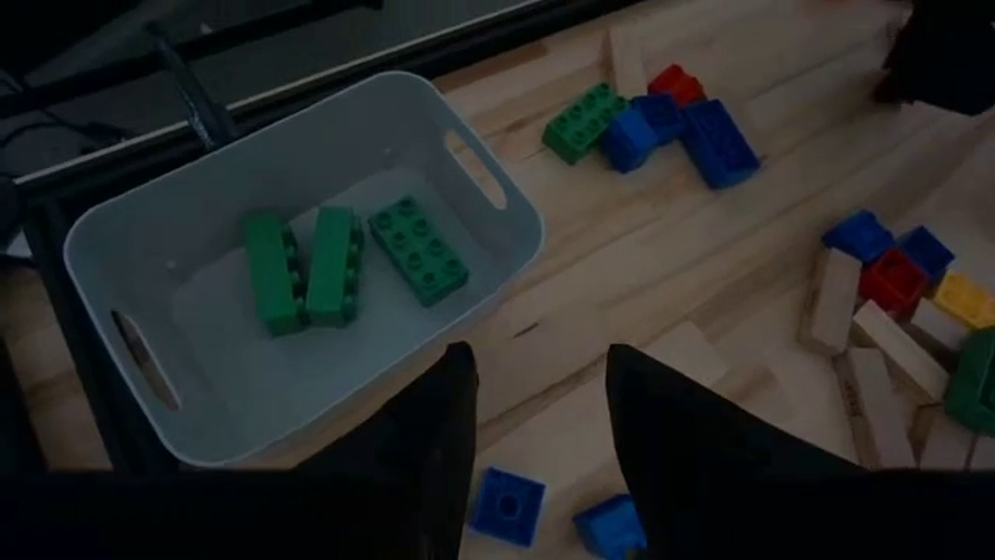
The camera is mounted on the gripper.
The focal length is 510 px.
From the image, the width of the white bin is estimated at 197 mm.
